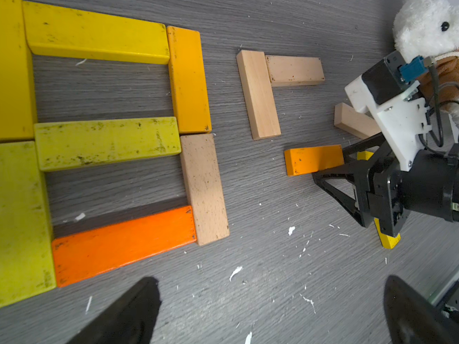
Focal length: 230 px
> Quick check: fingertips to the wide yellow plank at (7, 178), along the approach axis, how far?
Approx. 6.0 centimetres.
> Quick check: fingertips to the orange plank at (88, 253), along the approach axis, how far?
Approx. 5.1 centimetres.
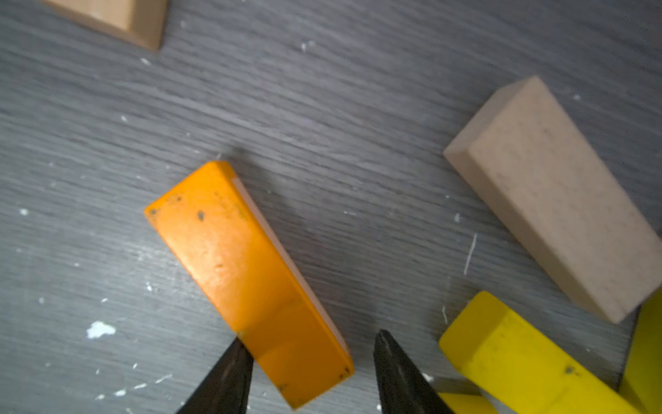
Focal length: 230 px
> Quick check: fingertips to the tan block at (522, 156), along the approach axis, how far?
Approx. 1.0 centimetres.
